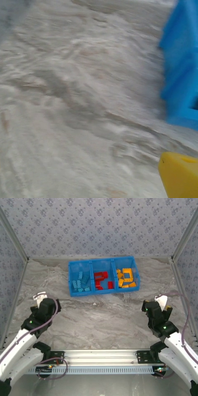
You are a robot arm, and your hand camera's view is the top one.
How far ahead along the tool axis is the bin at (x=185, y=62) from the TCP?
158 mm from the fingertips.
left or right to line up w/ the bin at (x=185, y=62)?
Going by the photo, right.
